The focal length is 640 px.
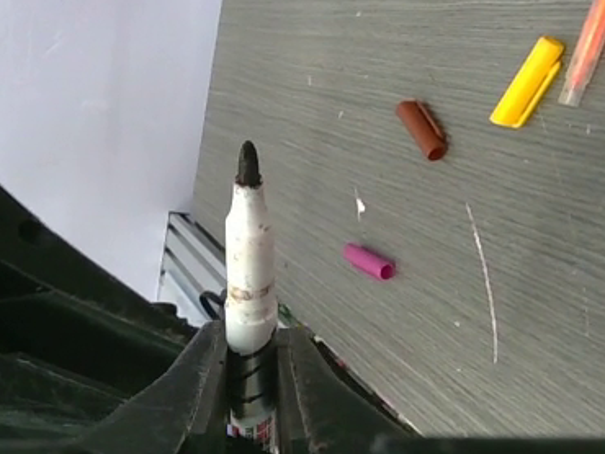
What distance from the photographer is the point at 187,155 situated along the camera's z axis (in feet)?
2.44

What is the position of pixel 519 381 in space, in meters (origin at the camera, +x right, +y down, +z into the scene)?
(0.097, 0.070, 0.292)

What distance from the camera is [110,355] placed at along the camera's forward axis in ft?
0.52

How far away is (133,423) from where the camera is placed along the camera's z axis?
0.276 feet

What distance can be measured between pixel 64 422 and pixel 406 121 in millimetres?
274

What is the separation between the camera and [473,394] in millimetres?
316

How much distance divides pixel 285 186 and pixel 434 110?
178 mm

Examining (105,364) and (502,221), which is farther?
(502,221)

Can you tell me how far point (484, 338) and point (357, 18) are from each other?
0.23m

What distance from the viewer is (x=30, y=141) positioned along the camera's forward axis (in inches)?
26.16

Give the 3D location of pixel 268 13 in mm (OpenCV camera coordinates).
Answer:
(-29, -181, 555)

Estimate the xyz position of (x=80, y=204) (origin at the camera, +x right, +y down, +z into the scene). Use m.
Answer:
(-0.248, -0.025, 0.708)

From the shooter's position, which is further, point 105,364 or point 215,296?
point 215,296

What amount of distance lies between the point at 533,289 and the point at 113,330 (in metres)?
0.20

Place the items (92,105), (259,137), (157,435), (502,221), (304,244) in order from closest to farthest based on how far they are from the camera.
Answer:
(157,435), (502,221), (304,244), (259,137), (92,105)

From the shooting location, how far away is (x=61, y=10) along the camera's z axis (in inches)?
25.33

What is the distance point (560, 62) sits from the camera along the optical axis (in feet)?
0.93

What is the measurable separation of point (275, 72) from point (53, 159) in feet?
0.95

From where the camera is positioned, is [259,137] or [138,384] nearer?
[138,384]

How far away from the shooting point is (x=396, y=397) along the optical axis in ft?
1.21

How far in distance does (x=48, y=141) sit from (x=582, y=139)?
1.830ft

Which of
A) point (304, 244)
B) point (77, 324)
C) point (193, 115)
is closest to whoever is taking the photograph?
point (77, 324)

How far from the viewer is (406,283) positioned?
36.9 centimetres
